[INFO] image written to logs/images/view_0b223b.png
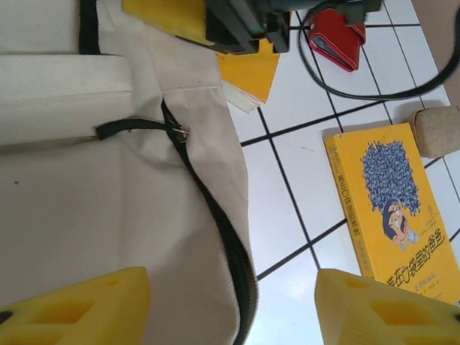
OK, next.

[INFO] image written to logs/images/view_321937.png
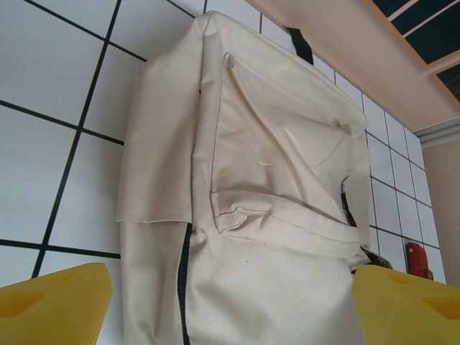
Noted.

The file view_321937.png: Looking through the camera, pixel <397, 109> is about 0.713 metres away.
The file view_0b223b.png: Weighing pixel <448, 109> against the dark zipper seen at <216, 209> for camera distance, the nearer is the dark zipper seen at <216, 209>.
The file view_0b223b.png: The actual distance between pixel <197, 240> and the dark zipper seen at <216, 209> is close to 0.023 metres.
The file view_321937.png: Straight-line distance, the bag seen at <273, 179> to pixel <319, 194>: 0.067 metres.
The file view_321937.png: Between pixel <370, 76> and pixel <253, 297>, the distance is 0.572 metres.
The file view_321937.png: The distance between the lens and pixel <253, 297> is 0.245 metres.
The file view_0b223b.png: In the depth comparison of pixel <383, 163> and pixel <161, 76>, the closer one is pixel <161, 76>.
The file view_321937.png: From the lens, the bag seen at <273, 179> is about 0.275 metres away.
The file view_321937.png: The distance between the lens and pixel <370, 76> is 0.619 metres.
